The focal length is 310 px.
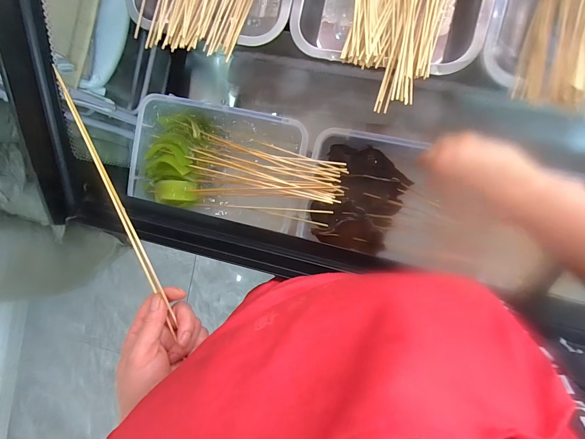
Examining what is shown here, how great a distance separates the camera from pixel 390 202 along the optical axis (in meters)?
0.426

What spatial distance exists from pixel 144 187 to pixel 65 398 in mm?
1599

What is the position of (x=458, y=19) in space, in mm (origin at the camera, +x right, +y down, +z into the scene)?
(193, -232, 357)

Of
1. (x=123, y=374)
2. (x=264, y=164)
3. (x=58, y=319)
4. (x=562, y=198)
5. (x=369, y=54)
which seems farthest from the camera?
(x=58, y=319)

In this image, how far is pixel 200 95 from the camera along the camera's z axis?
1.816ft

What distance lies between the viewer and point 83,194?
1.258 ft

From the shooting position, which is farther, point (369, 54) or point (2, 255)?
point (2, 255)

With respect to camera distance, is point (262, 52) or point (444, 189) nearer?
point (444, 189)

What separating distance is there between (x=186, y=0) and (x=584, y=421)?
47.6 centimetres

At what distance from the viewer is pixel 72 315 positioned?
1371mm

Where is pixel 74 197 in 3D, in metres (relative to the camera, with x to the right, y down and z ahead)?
(-0.261, -0.027, 0.369)

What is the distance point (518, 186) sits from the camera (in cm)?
23.5

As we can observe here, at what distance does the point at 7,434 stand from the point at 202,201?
1.977m

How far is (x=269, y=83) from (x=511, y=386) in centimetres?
48.7

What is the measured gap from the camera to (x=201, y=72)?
1.783 feet

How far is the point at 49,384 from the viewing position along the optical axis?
4.719 feet

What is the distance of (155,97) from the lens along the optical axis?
1.418 ft

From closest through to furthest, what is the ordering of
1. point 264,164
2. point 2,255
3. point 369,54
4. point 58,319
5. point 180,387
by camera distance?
point 180,387
point 369,54
point 264,164
point 2,255
point 58,319

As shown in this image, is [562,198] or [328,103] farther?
[328,103]

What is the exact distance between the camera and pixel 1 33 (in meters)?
0.259

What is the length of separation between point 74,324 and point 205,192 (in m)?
1.351

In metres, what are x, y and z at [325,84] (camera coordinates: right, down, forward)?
(0.052, -0.216, 0.491)

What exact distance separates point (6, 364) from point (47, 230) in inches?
35.68
